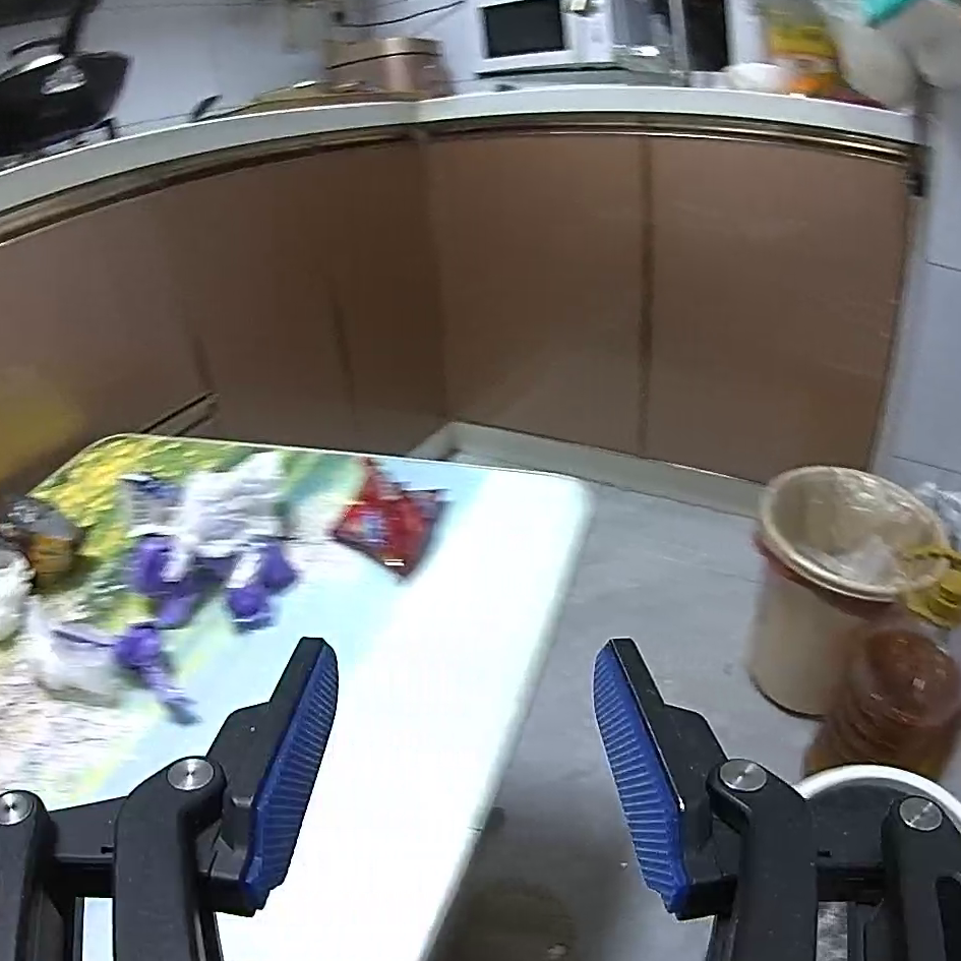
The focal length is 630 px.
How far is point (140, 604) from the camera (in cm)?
41.8
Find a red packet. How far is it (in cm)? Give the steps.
Pixel: (386, 524)
Edges: (352, 501), (430, 539)
Size in the image = sqrt((430 - 352)**2 + (539 - 501)**2) = 87 px
Actual size ~ 6.4 cm
Distance from the camera = focal length * actual size / size in the image = 630 * 6.4 / 87 = 46.3 cm
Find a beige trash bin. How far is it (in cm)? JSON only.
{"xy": [839, 585], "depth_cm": 62.0}
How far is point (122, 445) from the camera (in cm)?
65.1
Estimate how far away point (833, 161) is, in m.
0.747
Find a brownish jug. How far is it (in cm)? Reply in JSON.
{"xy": [895, 697], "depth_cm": 53.4}
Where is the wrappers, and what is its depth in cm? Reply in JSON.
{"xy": [173, 589], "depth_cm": 40.3}
